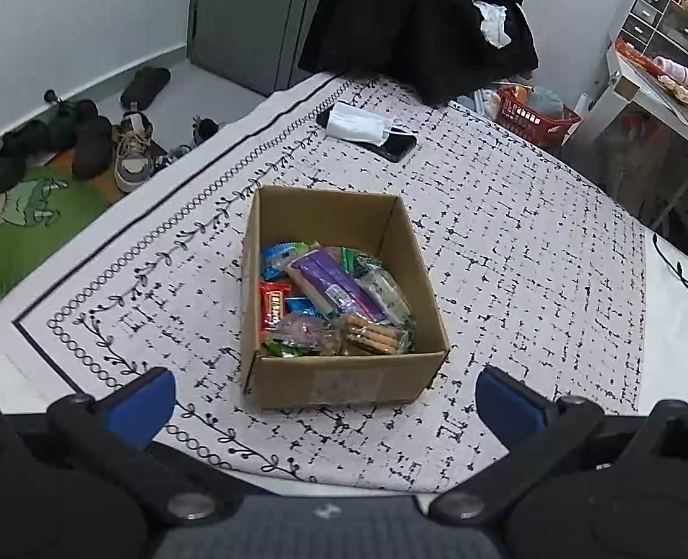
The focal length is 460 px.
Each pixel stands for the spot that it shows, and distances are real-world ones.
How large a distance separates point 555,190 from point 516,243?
0.200 m

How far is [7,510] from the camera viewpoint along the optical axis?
0.048 meters

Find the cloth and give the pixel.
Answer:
(517,243)

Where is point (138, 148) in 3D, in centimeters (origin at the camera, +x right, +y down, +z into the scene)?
(-57.1, -36.1, 115.3)

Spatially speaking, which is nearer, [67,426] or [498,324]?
[67,426]

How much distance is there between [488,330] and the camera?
514mm

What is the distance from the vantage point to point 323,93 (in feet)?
2.532

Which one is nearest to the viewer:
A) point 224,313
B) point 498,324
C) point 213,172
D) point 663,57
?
point 224,313

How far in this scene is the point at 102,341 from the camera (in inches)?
16.31

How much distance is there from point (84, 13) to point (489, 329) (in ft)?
4.843

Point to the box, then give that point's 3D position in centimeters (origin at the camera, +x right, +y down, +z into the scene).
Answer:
[344,379], at (0.1, 8.2, 36.8)

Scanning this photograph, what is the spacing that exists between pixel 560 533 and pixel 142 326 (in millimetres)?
452

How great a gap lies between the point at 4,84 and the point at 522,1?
4.939 ft

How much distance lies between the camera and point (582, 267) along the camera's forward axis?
62.3 cm

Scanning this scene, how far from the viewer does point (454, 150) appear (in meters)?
0.744

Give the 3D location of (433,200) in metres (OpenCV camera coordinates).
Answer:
(0.129, -0.114, 0.651)

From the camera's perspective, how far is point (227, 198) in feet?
1.877

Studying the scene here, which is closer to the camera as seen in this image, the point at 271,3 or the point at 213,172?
the point at 213,172

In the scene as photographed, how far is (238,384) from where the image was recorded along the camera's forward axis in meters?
0.425
